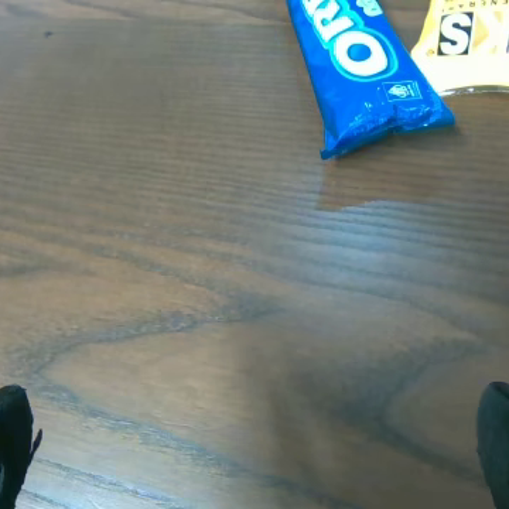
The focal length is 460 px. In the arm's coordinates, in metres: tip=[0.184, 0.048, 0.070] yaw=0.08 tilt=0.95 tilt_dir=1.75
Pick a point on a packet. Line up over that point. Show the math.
Packet: at (379, 99)
Going straight down, the gripper lands at: (278, 458)
Offset right in the image ~ 0.049 m
Offset up in the image ~ 0.136 m
Image right, in the arm's axes = (cos(yaw), sin(yaw)) = (cos(0.08), sin(0.08)) = (0.997, 0.080)
Image up, in the arm's axes = (-sin(yaw), cos(yaw)) = (-0.080, 0.997)
Move = offset right * image right + offset up * image up = 0.049 * (0.997, 0.080) + 0.136 * (-0.080, 0.997) = (0.038, 0.140) m
New position = tip + move = (0.184, 0.048) + (0.038, 0.140) = (0.222, 0.188) m
Length of the move = sqrt(0.038**2 + 0.140**2) = 0.145 m
Already lined up (within 0.02 m)? 0.145 >= 0.02, so no
